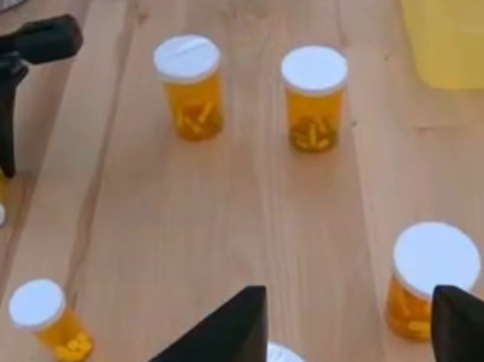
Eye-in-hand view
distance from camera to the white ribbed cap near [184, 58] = 38.5 cm.
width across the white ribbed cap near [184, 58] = 4.6 cm.
